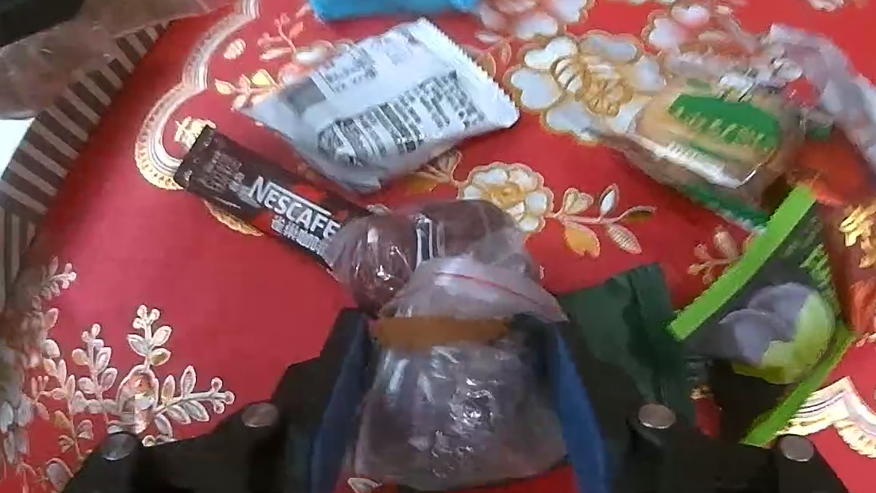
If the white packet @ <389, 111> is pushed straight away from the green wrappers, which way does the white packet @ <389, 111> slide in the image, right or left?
Left.
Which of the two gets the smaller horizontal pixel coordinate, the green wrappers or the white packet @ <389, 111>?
The white packet.
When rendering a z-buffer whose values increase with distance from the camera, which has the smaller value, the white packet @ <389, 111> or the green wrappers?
The green wrappers.
